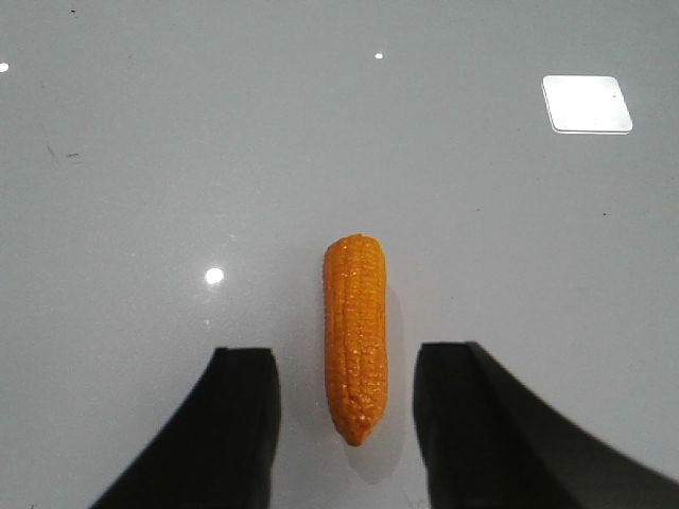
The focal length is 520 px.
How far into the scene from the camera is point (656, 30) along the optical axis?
1.814 ft

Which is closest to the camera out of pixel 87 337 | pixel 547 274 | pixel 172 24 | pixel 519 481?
pixel 519 481

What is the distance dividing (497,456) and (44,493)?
12.75 inches

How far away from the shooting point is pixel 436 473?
91mm

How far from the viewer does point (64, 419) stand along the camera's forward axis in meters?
0.34

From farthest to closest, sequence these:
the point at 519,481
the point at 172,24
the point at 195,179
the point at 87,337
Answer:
1. the point at 172,24
2. the point at 195,179
3. the point at 87,337
4. the point at 519,481

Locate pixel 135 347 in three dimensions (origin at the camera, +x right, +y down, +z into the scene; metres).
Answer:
(-0.138, 0.072, 0.361)

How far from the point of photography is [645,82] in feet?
1.66

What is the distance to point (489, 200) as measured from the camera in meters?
0.43

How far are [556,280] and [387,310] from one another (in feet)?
0.42

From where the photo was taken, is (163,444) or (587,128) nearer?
(163,444)

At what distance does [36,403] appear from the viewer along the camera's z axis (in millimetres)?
340

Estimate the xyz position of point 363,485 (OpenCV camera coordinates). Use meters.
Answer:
(0.016, 0.144, 0.313)

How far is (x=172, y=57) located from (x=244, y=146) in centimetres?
14.9

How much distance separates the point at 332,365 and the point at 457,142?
24.7 centimetres

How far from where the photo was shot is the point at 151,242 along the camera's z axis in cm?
40.9

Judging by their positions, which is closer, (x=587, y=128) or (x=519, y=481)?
(x=519, y=481)

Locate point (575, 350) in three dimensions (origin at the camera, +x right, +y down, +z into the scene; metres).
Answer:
(0.163, 0.074, 0.358)

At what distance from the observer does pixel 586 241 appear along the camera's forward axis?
40.7cm

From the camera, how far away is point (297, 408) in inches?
13.29

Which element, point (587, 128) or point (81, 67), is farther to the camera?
point (81, 67)

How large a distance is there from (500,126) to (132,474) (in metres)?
0.46

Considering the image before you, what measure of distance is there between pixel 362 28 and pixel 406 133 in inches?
6.24
